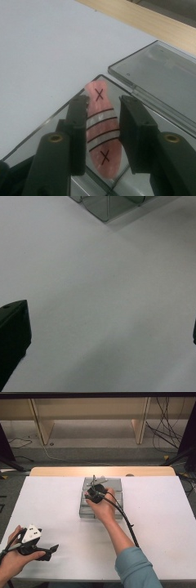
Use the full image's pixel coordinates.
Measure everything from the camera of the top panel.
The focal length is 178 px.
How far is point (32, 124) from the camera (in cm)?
17.7
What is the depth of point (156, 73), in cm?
20.7
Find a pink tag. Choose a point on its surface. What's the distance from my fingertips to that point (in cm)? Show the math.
Where the fingertips would meet: at (101, 108), depth ≈ 11.2 cm
Pink tag: at (99, 131), depth ≈ 9.7 cm
Ahead = object depth - fingertip depth = 9.7 - 11.2 = -1.5 cm
Right of the fingertips ≈ -0.3 cm
Down from the fingertips ≈ 1.2 cm
Straight-line distance = √(ahead² + right² + down²) = √((-1.5)² + (-0.3)² + 1.2²) = 1.9 cm
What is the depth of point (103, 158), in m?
0.095
